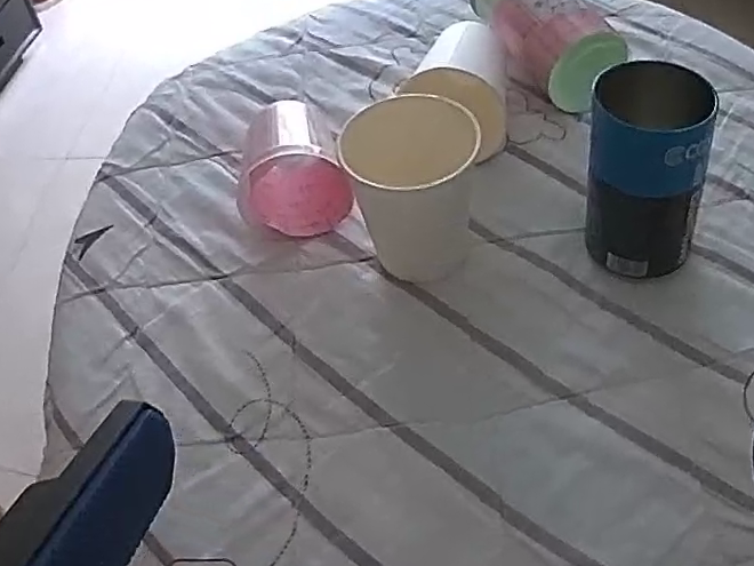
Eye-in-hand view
As a diptych made by cutting this image in two, which panel shows the blue cup at (660, 180), right or left?
(A) left
(B) right
(B)
Is the blue cup at (660, 180)'s center x pixel coordinate greater than the pink cup at (293, 185)'s?
(A) no
(B) yes
(B)
